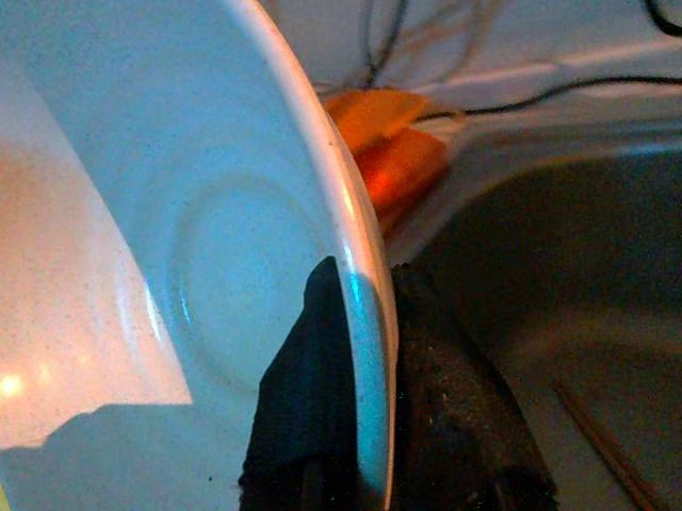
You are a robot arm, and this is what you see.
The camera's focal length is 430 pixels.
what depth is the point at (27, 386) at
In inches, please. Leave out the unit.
5.8

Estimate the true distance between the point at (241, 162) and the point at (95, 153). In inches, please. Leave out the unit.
2.3

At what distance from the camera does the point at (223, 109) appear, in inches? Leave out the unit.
4.1

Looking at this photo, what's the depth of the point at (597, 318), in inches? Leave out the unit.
13.3

